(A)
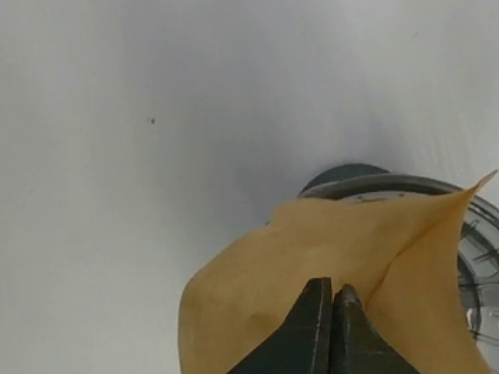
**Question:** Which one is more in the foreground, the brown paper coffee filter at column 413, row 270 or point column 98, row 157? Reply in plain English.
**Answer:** The brown paper coffee filter at column 413, row 270 is the nearer one.

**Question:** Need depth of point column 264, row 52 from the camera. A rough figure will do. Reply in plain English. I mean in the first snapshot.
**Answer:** I'd say 0.36 m.

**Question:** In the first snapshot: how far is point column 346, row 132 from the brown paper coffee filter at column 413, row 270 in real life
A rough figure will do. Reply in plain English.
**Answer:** I'd say 0.24 m.

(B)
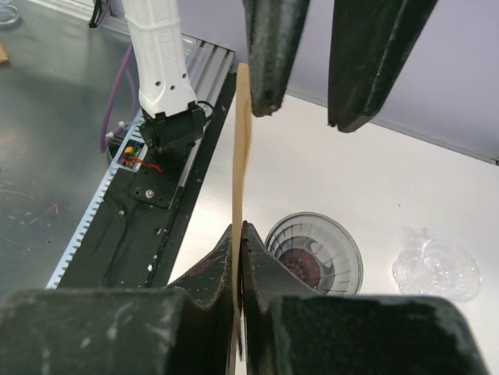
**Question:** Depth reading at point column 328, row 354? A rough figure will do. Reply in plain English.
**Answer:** Close to 0.03 m.

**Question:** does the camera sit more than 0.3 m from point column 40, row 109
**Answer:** Yes

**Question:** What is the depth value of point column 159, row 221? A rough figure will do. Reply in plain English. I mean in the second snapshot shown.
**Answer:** It's about 0.51 m away.

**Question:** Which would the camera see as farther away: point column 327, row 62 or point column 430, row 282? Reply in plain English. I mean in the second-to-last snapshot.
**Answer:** I think point column 327, row 62.

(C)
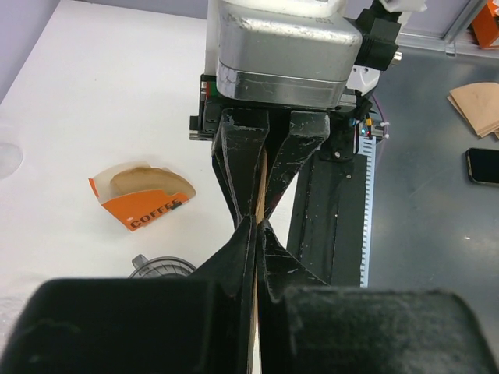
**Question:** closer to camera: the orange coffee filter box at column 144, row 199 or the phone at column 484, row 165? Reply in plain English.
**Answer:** It looks like the orange coffee filter box is nearer.

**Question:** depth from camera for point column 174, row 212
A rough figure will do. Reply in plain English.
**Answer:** Around 0.61 m.

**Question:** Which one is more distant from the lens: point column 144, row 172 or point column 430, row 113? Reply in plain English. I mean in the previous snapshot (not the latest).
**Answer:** The farther one is point column 430, row 113.

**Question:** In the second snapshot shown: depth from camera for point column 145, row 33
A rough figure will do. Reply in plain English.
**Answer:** Roughly 0.35 m from the viewpoint.

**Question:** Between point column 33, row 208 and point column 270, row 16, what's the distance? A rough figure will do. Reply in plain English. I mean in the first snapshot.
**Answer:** About 0.20 m.

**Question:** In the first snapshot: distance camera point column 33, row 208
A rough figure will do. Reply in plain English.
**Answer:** The camera is 0.40 m from point column 33, row 208.

